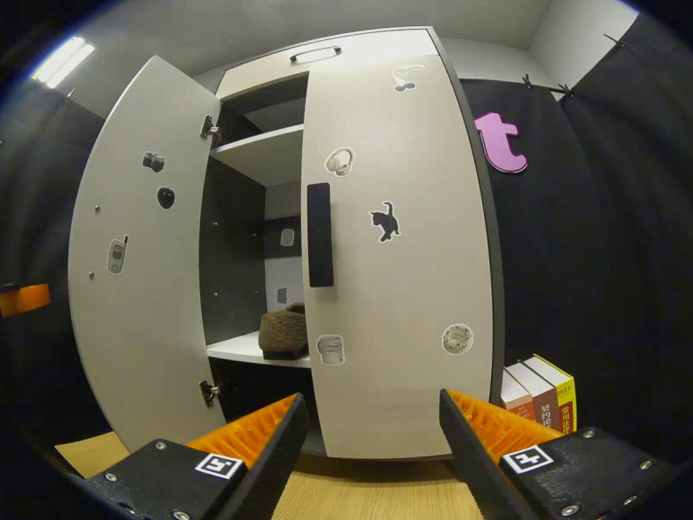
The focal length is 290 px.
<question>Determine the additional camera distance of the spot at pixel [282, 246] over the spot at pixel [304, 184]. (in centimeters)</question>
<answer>34.6</answer>
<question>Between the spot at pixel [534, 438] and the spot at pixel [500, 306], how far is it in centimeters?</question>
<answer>29.8</answer>
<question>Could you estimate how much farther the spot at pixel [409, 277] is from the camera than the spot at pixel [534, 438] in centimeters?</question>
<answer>30.4</answer>
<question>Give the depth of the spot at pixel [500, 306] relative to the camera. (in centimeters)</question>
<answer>33.6</answer>
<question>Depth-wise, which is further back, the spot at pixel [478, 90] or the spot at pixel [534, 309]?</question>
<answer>spot at pixel [478, 90]</answer>
